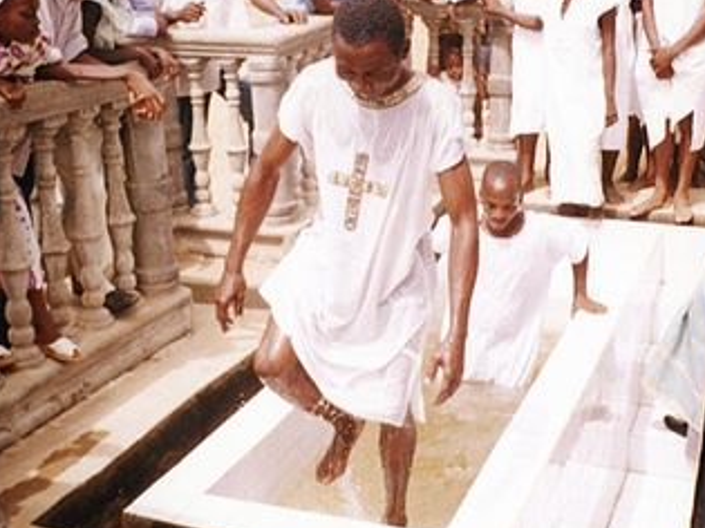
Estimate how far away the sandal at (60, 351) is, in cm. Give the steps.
Endpoints: (43, 349), (80, 349)
Physical size ≈ 14.6 cm
Size in the image = 80 − 43 = 37 px
Focal length ≈ 1000 px
Depth = focal length × physical size ÷ size in the image = 1000 × 14.6 ÷ 37 = 394.6 cm
